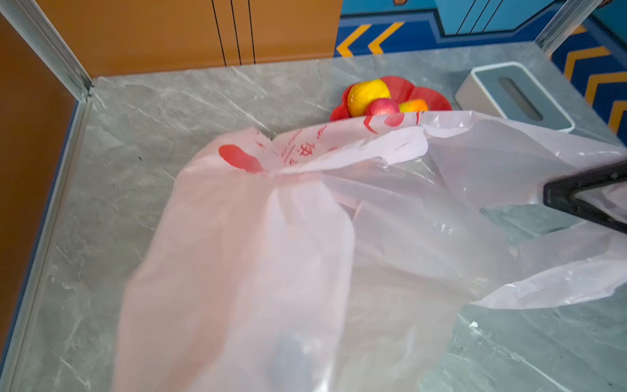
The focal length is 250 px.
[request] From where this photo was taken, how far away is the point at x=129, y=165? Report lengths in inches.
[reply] 17.7 in
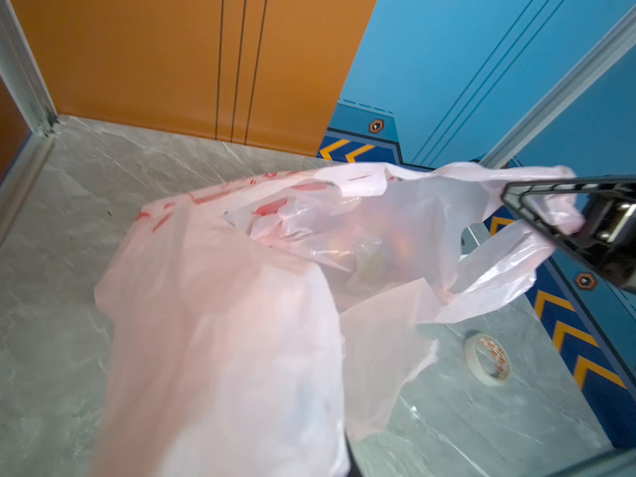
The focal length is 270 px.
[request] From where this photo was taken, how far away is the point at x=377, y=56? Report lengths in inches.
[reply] 23.1 in
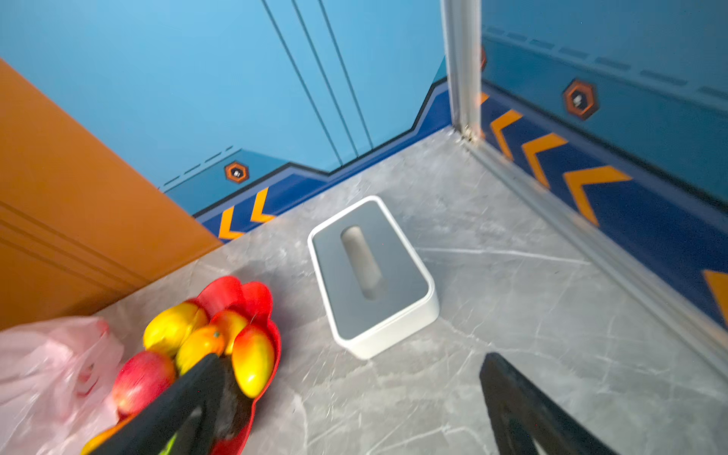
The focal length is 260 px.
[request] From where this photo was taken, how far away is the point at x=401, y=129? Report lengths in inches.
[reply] 20.9 in
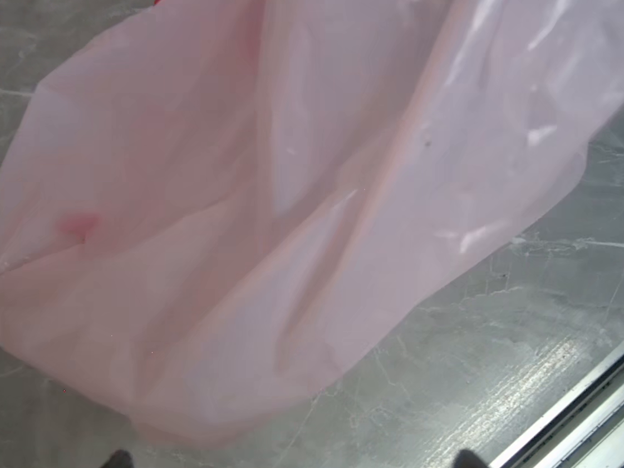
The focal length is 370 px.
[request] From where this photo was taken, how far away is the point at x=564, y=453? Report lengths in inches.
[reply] 12.0 in
